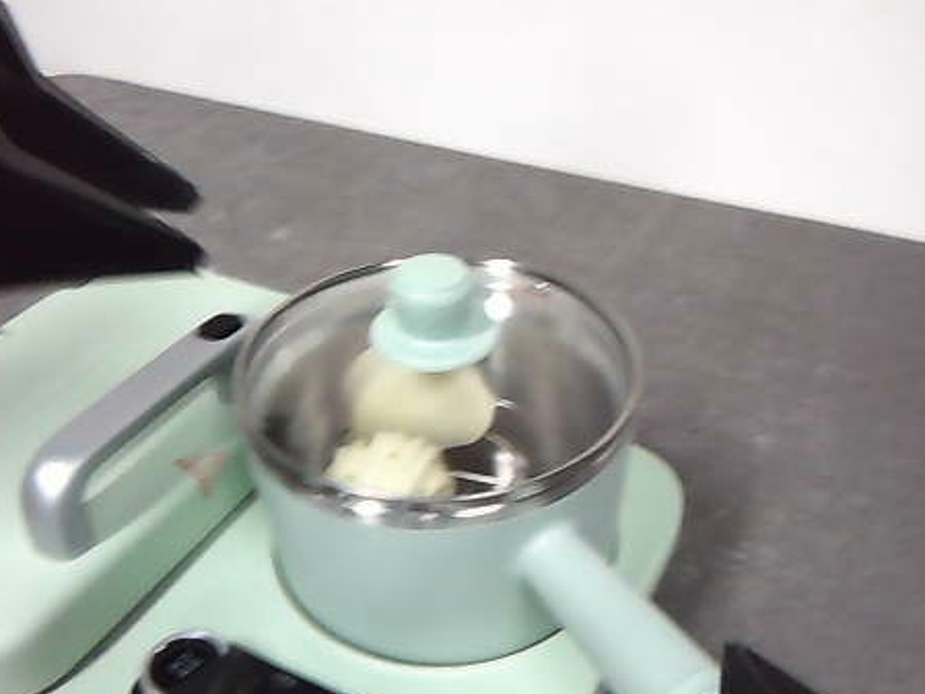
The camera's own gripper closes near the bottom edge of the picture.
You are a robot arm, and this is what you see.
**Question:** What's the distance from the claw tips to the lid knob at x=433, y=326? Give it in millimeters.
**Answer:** 224 millimeters.

